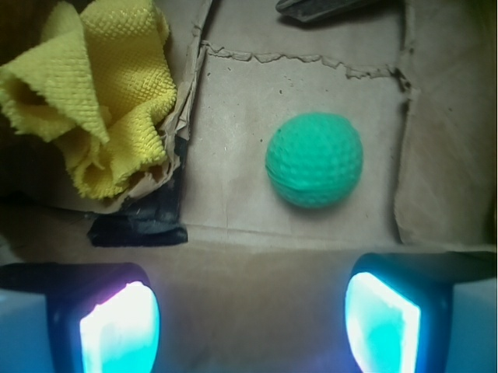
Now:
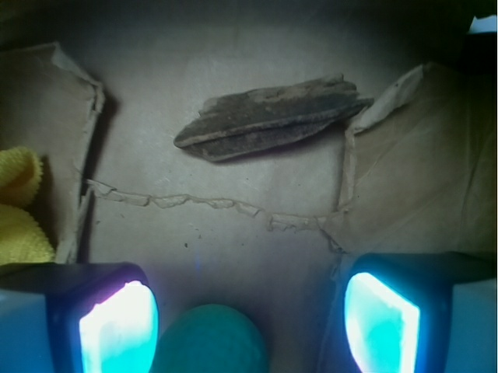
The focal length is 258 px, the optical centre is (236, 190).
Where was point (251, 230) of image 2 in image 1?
[334, 78]
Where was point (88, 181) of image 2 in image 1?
[203, 41]
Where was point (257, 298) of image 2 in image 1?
hidden
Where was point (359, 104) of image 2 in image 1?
out of view
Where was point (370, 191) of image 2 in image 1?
[426, 43]
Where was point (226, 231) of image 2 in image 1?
[313, 79]
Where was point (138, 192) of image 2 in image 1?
[242, 51]
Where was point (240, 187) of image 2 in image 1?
[324, 46]
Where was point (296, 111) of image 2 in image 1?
out of view
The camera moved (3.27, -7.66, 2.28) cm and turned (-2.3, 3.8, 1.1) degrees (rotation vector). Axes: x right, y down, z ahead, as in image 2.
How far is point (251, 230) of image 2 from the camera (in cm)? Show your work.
In image 1: (334, 78)
Lens distortion: small
Corrected for the turn = (334, 78) rotated by (2.3, -3.8, -1.1) degrees = (314, 66)
Shift in y = 66 - 230 = -164 px
Pixels from centre = 66 - 190 = -124 px
Depth = (focal length * move down - pixels from centre * move ahead) / shift = (258 * (-7.66) - (-124) * 2.28) / (-164) = (-1976.28 - (-282.72)) / (-164) = -1693.56 / (-164) = 10.3 cm
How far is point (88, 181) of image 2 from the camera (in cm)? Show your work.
In image 1: (203, 41)
Lens distortion: small
Corrected for the turn = (203, 41) rotated by (2.3, -3.8, -1.1) degrees = (181, 26)
Shift in y = 26 - 181 = -155 px
Pixels from centre = 26 - 190 = -164 px
Depth = (focal length * move down - pixels from centre * move ahead) / shift = (258 * (-7.66) - (-164) * 2.28) / (-155) = (-1976.28 - (-373.92)) / (-155) = -1602.36 / (-155) = 10.3 cm
